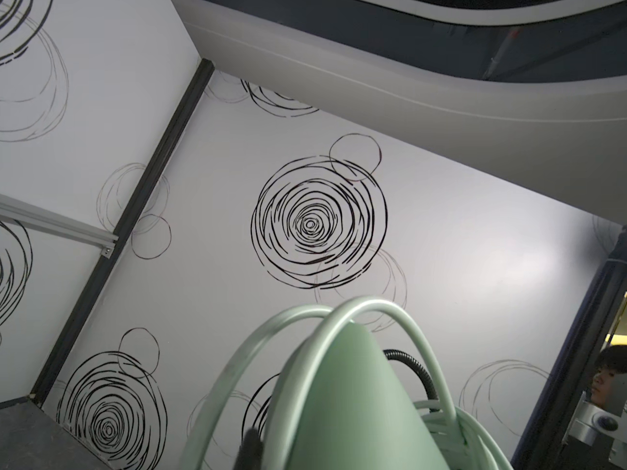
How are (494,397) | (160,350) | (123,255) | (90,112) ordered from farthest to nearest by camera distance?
(123,255)
(160,350)
(494,397)
(90,112)

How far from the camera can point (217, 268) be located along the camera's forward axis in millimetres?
788

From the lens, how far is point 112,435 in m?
0.716

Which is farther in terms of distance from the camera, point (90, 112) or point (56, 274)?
point (56, 274)

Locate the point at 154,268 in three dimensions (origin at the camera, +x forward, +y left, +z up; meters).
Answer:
(0.803, 0.422, -0.084)

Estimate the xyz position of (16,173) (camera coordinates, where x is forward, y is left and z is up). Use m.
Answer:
(0.534, 0.542, 0.105)

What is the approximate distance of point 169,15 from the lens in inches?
28.79

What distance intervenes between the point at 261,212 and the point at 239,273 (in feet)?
0.504

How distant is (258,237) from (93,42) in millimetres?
492

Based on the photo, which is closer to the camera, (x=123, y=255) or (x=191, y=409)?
(x=191, y=409)

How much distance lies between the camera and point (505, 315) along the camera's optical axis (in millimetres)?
715

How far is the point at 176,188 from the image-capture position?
847 mm

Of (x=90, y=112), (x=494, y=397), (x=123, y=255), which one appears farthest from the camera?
(x=123, y=255)

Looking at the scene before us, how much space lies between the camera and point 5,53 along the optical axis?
1.520 feet

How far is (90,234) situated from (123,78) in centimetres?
33.8

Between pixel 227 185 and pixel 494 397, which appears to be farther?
pixel 227 185

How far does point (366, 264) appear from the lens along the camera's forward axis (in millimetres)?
760

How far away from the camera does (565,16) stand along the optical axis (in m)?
1.600

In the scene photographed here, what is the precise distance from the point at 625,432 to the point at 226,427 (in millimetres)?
730

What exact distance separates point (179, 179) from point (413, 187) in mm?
595

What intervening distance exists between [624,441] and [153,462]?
2.996 ft

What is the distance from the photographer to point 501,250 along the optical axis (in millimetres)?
746

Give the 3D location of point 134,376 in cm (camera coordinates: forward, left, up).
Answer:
(74.5, 45.1, -33.3)
